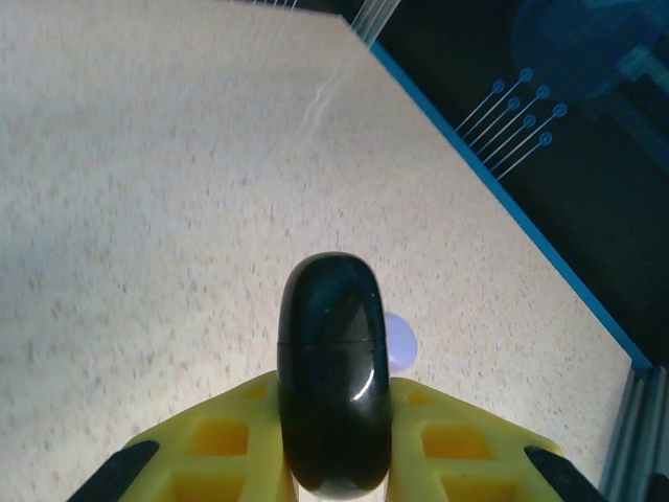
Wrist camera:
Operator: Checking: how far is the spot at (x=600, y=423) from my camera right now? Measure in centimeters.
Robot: 44.3 cm
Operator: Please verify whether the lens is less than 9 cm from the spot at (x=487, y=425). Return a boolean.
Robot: true
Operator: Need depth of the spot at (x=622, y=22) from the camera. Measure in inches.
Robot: 20.3 in
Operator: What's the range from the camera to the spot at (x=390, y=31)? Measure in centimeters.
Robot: 72.7 cm
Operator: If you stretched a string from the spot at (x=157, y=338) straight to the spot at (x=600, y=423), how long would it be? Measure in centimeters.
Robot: 46.6 cm
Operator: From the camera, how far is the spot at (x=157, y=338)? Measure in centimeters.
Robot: 25.6 cm
